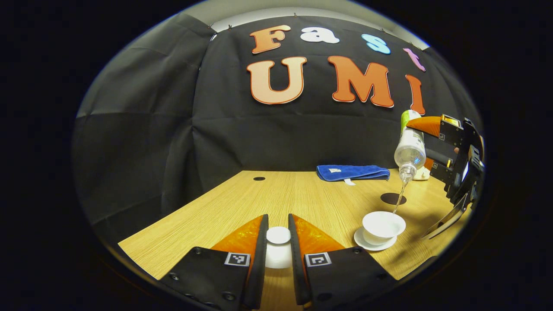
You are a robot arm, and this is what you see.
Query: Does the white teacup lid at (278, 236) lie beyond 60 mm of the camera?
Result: yes
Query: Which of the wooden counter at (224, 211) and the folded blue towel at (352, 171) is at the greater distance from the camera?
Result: folded blue towel
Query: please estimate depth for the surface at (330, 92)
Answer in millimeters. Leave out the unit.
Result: 562
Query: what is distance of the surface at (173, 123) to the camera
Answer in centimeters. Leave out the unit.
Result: 47.8
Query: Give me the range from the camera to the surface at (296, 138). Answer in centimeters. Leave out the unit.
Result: 66.9
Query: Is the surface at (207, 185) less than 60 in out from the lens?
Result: yes
